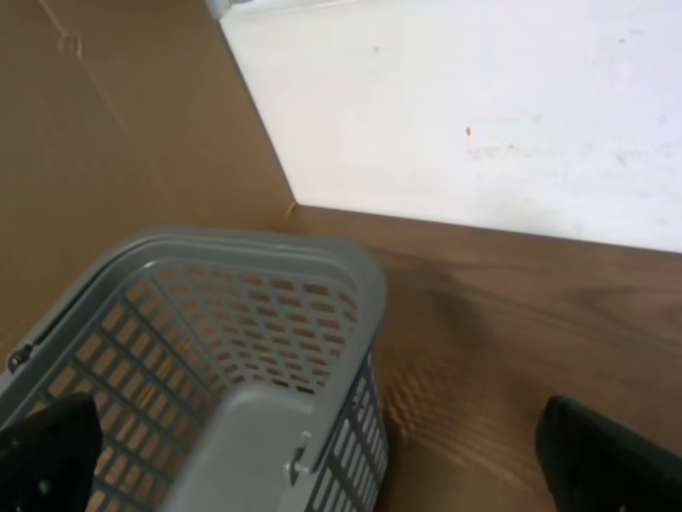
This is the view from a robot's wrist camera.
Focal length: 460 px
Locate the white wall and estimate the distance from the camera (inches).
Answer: (540,114), 22.2in
